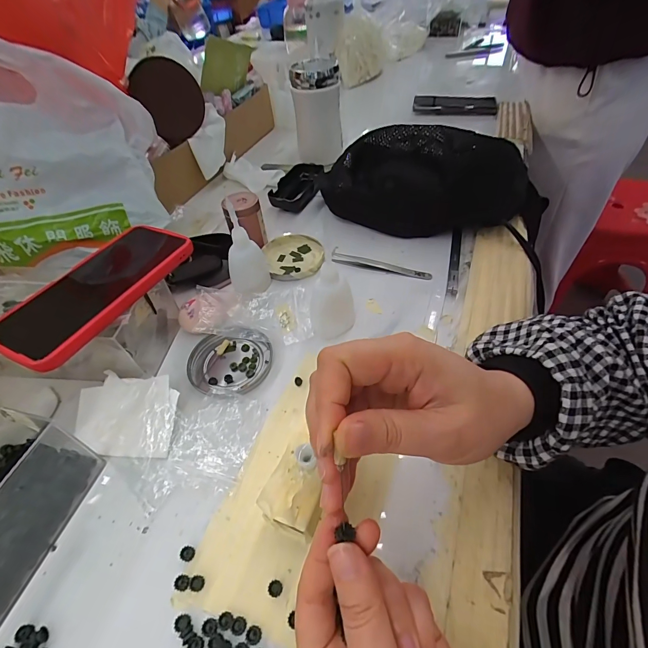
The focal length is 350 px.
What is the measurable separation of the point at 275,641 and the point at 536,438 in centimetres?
20.1

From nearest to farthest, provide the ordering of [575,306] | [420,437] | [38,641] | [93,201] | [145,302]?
[420,437] → [38,641] → [145,302] → [93,201] → [575,306]

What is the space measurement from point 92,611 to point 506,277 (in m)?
0.45

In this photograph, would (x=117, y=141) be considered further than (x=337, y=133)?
No

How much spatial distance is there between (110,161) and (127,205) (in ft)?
0.16

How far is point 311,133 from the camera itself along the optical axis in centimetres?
56.7

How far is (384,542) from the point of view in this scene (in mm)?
233

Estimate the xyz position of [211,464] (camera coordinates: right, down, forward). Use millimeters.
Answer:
(-87, 108, 269)

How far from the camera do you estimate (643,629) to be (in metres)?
0.18

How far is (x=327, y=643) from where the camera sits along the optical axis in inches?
6.46

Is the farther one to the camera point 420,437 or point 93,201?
point 93,201

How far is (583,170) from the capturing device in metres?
0.67

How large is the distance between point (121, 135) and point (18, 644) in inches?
18.82

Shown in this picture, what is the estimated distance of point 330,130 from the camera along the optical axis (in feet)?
1.86

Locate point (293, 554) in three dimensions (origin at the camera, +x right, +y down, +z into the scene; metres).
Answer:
(-0.020, 0.153, 0.232)

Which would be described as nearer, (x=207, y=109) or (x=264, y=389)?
(x=264, y=389)

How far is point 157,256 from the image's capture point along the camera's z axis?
1.698 ft

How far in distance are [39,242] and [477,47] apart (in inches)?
50.05

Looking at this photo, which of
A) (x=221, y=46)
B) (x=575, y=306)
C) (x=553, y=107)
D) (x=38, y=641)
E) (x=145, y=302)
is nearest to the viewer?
(x=38, y=641)

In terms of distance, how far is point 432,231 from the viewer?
44.6 centimetres

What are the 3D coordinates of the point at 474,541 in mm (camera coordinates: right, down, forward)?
(99, 143, 230)

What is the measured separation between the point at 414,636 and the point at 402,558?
72 mm

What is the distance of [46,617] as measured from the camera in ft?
0.72
